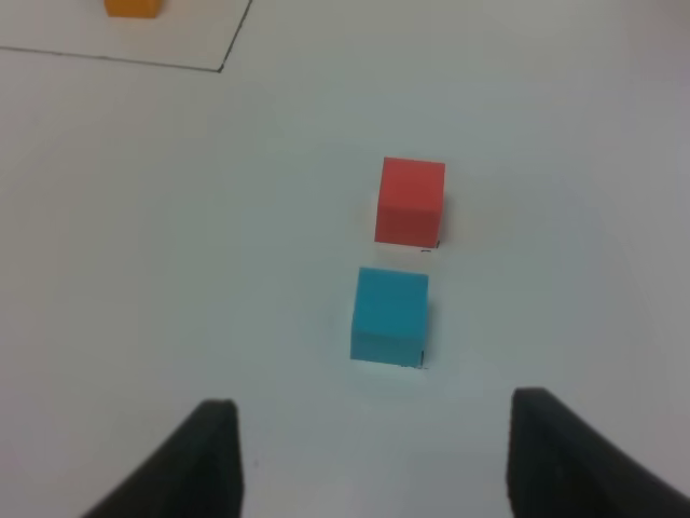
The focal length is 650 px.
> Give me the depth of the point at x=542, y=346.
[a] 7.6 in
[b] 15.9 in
b
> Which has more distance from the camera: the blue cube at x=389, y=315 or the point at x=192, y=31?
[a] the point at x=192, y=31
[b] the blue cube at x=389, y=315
a
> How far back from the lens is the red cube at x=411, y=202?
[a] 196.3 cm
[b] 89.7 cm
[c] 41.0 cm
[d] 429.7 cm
c
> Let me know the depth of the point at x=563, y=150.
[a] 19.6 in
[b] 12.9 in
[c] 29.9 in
a
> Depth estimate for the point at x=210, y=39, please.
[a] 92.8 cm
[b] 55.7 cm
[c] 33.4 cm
b
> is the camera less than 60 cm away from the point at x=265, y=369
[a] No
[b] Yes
b
